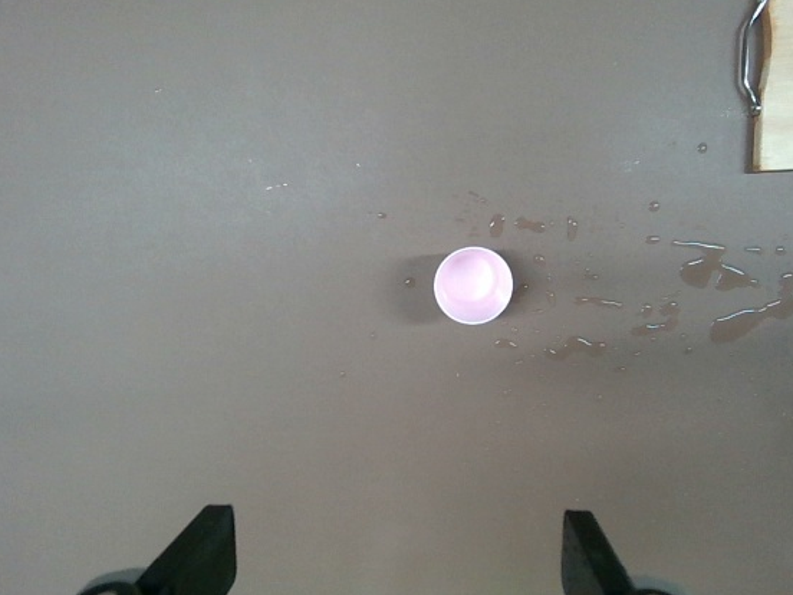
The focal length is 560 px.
Prompt: how far forward must the claw go to be level with the cup located at (473,285)
In meters, please. Round it. Reply in plain English.
Response: Projected onto the approach axis, the distance from the fingertips to the cup located at (473,285) comes to 0.44 m.

Prompt: How far do I need to slide sideways to line up with the cup located at (473,285), in meters? Round it. Reply in plain English.
Response: With respect to the gripper tips, the lateral displacement of the cup located at (473,285) is 0.05 m to the right.

Prompt: In the image seen by the wrist camera, must the arm shift upward or downward to aim at the cup located at (473,285)? Reply in plain English.
Response: To aim directly at the cup located at (473,285), the end effector must shift, in its own camera frame, up.

